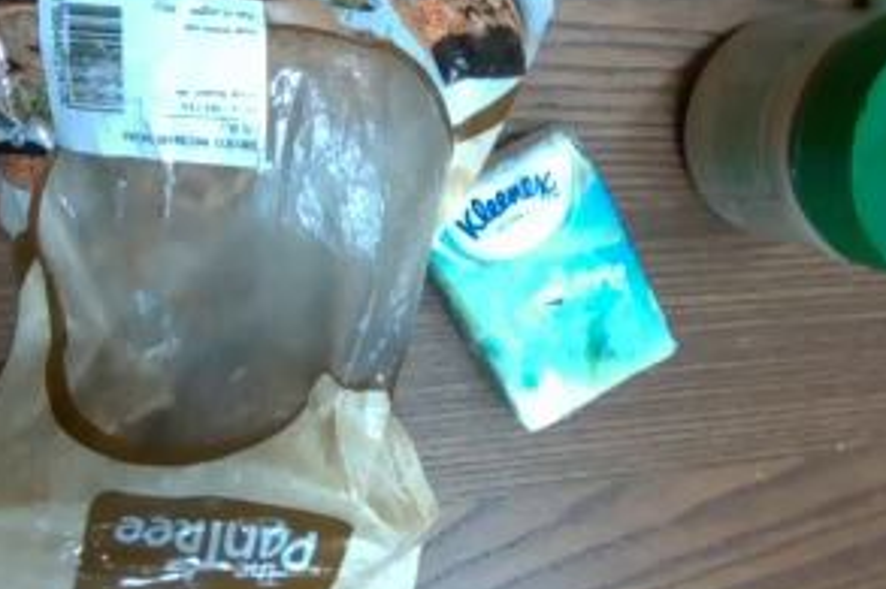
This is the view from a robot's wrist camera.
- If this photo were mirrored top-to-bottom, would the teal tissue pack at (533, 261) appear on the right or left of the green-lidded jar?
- left
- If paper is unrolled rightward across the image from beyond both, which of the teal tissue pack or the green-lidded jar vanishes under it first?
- the teal tissue pack
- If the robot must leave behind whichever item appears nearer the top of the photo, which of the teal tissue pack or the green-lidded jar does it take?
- the teal tissue pack
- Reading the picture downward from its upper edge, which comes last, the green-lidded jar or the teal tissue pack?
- the teal tissue pack
